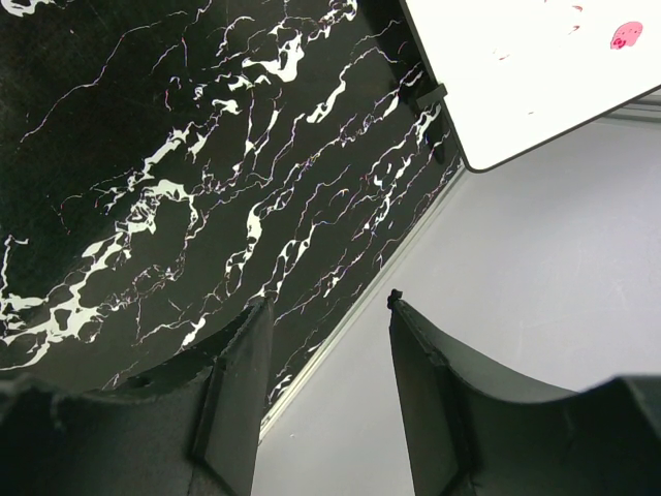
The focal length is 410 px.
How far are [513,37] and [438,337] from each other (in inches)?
15.15

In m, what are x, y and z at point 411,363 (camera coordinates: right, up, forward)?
(0.020, -0.029, 0.107)

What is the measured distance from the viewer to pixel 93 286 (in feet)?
0.958

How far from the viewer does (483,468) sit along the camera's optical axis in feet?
0.202

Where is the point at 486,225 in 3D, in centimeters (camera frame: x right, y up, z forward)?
(20.9, 3.7, 55.3)

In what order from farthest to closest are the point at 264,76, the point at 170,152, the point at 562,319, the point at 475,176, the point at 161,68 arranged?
the point at 475,176, the point at 562,319, the point at 264,76, the point at 170,152, the point at 161,68

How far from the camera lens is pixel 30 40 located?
0.225 metres

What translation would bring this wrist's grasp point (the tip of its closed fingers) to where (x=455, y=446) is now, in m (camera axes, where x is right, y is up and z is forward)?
(0.023, -0.014, -0.081)

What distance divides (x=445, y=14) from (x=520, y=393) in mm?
380

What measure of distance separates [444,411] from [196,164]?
0.282 meters

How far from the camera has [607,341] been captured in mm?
409

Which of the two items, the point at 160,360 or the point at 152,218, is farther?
the point at 160,360

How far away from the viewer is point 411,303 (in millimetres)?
545

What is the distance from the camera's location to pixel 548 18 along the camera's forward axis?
36.9 cm

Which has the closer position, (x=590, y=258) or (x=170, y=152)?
(x=170, y=152)

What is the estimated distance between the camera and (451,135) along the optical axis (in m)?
0.492

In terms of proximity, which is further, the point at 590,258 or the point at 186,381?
the point at 590,258

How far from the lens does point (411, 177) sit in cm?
47.2

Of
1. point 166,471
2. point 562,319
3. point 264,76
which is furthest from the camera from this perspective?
point 562,319

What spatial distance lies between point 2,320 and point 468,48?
0.437 metres

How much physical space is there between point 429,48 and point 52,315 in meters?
0.383

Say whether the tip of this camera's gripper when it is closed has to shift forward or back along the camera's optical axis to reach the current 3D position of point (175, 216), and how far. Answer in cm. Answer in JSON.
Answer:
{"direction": "forward", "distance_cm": 16.3}

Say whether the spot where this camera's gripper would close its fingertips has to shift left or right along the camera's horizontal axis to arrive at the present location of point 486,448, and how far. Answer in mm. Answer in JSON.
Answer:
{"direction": "right", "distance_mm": 23}

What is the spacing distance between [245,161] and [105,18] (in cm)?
13.1

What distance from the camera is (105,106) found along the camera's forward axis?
10.16 inches

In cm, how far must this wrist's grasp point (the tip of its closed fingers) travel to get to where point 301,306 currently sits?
28.8

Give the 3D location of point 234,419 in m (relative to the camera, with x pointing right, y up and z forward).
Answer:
(-0.023, -0.039, 0.093)
